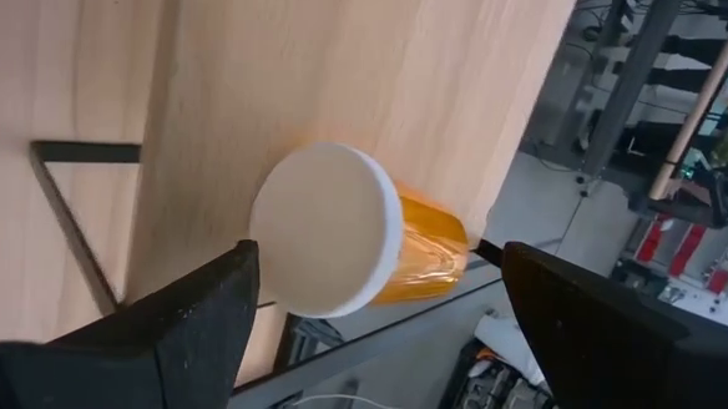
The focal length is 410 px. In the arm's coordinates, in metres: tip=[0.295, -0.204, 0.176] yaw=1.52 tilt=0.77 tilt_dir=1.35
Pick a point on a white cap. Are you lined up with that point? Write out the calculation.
White cap: pixel (352, 246)
Spot straight below the gripper: (143, 107)
Gap right in the picture ≈ -0.010 m (as if seen from straight overhead; perspective puts the point's pixel right of the landing spot)
Gap up in the picture ≈ 0.005 m (as if seen from straight overhead; perspective puts the point's pixel below the landing spot)
Picture right, in the arm's axes = (cos(yaw), sin(yaw)) = (cos(1.52), sin(1.52)) = (0.051, 0.999)
Picture up, in the arm's axes = (-sin(yaw), cos(yaw)) = (-0.999, 0.051)
Move = gap right × picture right + gap up × picture up = -0.010 × (0.051, 0.999) + 0.005 × (-0.999, 0.051) = (-0.006, -0.010) m
New position = tip + move = (0.295, -0.204) + (-0.006, -0.010) = (0.289, -0.214) m
Distance to move = √((-0.006)² + (-0.010)²) = 0.012 m
Lined up (within 0.02 m)? 0.012 < 0.02, so yes
